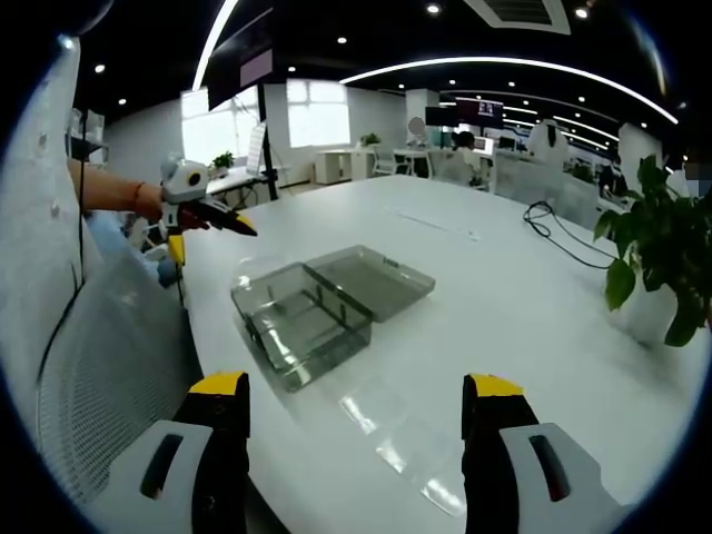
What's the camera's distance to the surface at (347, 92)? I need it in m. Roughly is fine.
It's about 4.6 meters away.
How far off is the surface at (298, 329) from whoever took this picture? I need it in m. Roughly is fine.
The camera is 0.3 meters from the surface at (298, 329).
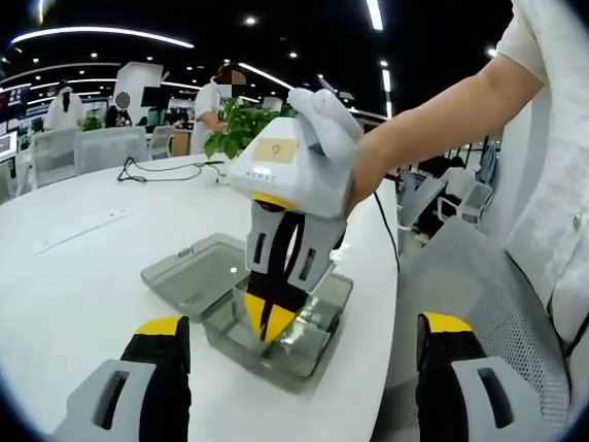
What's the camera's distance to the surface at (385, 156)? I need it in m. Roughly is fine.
It's about 0.2 meters away.
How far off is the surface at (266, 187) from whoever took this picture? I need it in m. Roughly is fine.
The camera is 0.1 meters from the surface at (266, 187).
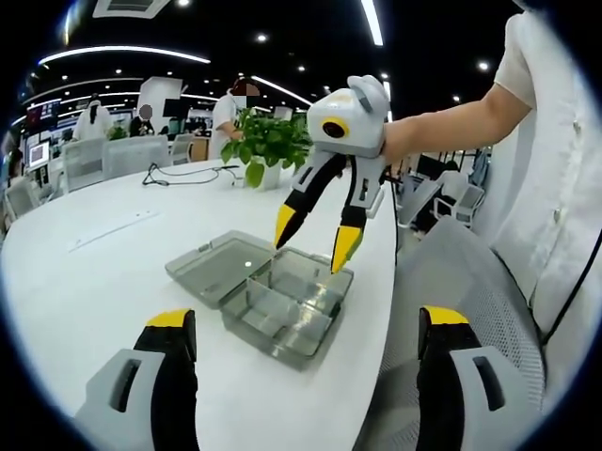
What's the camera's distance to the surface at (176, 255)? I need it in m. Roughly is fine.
It's about 0.3 meters away.
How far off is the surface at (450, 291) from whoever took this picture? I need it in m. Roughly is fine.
The camera is 0.2 meters from the surface at (450, 291).
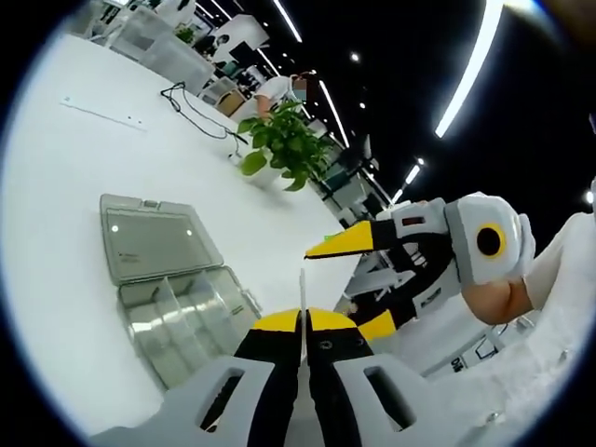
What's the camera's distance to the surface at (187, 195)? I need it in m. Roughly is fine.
It's about 0.3 meters away.
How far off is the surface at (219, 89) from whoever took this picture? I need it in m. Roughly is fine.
The camera is 2.1 meters from the surface at (219, 89).
